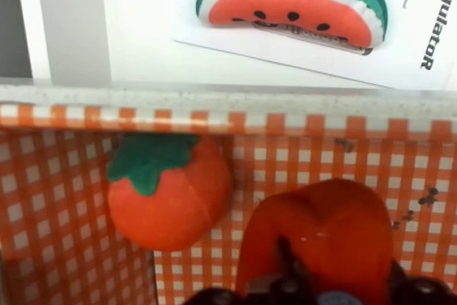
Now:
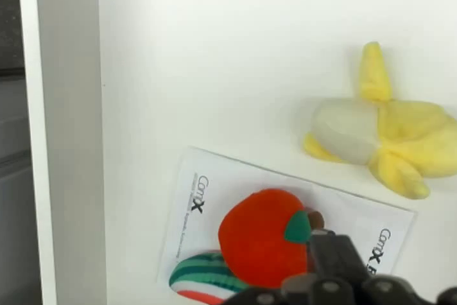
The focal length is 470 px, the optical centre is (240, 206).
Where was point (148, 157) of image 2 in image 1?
out of view
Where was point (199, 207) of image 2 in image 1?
out of view
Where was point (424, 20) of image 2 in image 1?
out of view
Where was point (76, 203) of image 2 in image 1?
out of view
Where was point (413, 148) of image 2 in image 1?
out of view
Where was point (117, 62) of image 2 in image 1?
out of view
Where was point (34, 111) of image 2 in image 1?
out of view
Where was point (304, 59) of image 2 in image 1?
out of view
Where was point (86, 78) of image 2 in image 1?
out of view
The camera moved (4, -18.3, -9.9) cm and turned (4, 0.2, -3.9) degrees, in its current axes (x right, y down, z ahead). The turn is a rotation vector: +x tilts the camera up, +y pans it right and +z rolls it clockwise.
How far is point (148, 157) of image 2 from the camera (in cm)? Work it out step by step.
In image 1: out of view, so can't triangulate
Estimated depth ~ 45.4 cm
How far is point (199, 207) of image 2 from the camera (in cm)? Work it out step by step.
In image 1: out of view, so can't triangulate
Estimated depth ~ 45.6 cm
